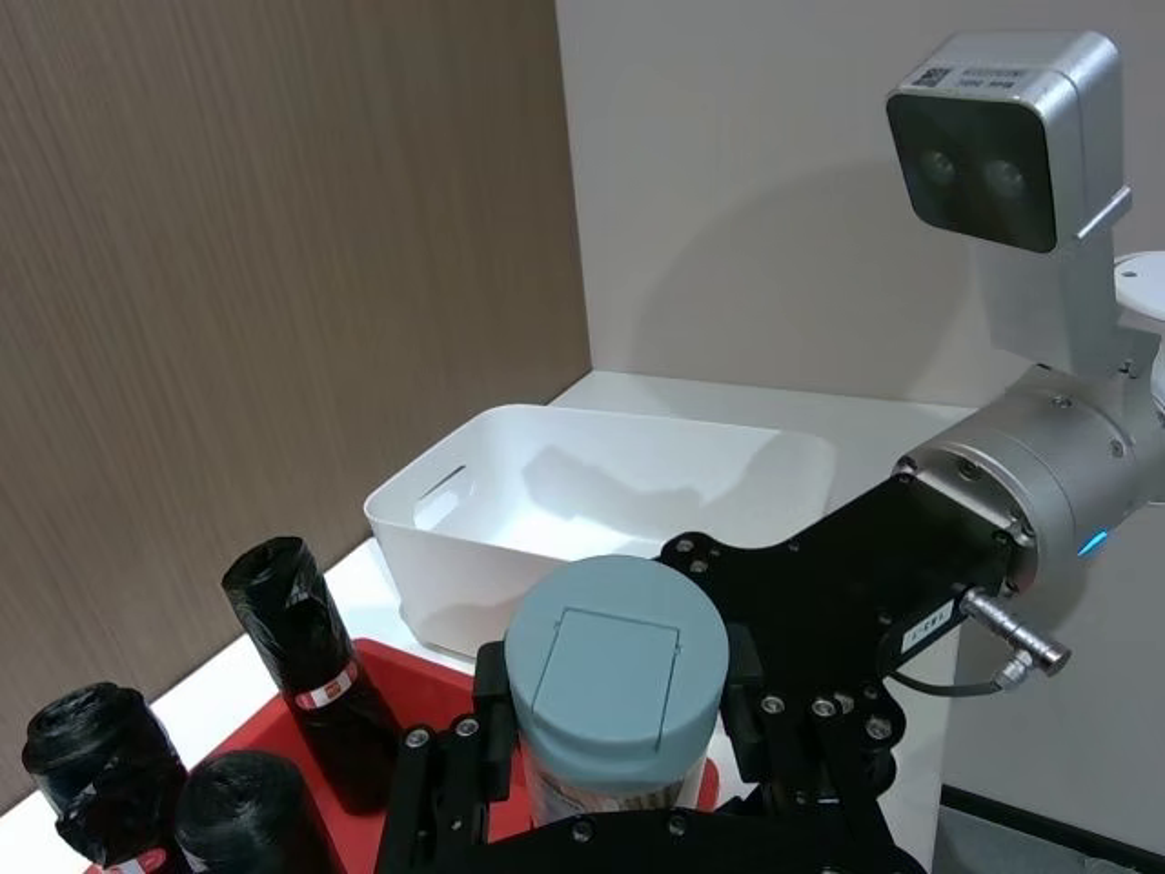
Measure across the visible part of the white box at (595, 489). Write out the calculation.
True size ≈ 29.6 cm
Endpoints: (388, 567), (762, 428)
Size in pixels = sqrt((762 - 388)^2 + (567 - 428)^2) = 399 px
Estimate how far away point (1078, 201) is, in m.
0.173
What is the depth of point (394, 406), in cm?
68.2
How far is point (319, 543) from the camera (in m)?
0.625
